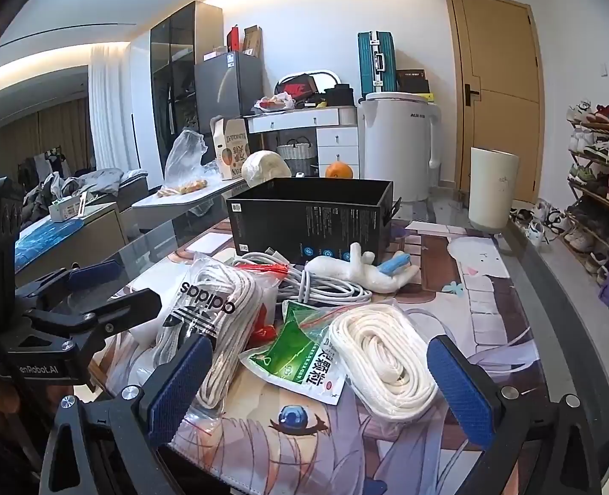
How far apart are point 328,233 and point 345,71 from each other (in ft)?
8.093

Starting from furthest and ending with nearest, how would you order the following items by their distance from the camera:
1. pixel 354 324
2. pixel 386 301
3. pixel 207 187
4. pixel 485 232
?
pixel 207 187
pixel 485 232
pixel 386 301
pixel 354 324

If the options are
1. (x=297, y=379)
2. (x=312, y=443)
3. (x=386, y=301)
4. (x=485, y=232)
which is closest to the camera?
(x=312, y=443)

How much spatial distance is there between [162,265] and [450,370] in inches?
13.78

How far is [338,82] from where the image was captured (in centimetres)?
207.0

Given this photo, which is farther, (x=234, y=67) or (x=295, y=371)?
(x=234, y=67)

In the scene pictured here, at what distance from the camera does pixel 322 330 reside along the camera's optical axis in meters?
0.182

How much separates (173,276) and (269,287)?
6.56 inches

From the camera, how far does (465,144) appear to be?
1.958 metres

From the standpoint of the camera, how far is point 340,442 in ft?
0.369

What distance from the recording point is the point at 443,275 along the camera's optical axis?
24.8 cm

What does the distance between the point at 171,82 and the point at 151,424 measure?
3.303m

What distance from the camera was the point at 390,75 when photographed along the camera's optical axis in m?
1.620

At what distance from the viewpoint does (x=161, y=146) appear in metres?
2.659

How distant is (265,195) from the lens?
1.234 feet

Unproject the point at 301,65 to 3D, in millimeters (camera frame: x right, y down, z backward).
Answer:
(-59, -1825, -2158)

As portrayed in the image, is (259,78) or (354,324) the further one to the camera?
(259,78)

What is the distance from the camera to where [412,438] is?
107mm

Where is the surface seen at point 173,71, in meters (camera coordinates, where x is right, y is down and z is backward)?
(-1.510, -2.018, -2.200)

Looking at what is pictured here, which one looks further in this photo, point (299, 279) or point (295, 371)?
point (299, 279)

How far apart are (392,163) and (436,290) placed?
0.329 meters

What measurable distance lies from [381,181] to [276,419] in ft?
0.970

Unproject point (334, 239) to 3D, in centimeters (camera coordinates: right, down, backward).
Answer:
(2.9, -0.8, -25.6)
